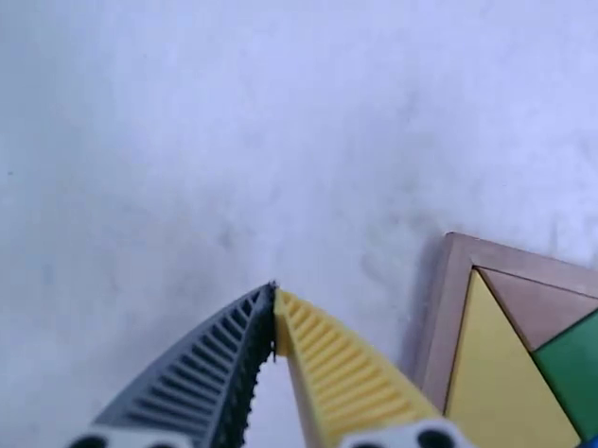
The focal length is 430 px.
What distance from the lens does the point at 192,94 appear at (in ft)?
0.471

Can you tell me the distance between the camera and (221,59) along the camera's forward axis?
0.145 meters

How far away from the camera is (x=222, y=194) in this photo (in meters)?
0.142

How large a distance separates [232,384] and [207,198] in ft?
0.221

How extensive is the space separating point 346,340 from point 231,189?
0.064m

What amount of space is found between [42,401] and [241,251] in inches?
3.02

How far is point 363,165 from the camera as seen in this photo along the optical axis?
148 millimetres

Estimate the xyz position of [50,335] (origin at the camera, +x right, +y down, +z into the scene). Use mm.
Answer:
(-78, 35, 134)

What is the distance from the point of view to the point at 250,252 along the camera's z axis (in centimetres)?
14.1

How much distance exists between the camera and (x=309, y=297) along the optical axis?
142 millimetres

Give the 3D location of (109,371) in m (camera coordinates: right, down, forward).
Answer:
(-0.059, 0.046, 0.135)

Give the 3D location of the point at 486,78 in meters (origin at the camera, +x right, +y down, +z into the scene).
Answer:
(0.067, -0.052, 0.155)

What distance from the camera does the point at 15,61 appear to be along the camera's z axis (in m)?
0.139

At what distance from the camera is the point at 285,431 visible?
138 mm

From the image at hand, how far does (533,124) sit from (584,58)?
0.033m

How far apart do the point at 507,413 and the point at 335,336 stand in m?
0.071

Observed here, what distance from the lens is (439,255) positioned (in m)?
0.148

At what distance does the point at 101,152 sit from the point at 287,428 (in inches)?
4.23
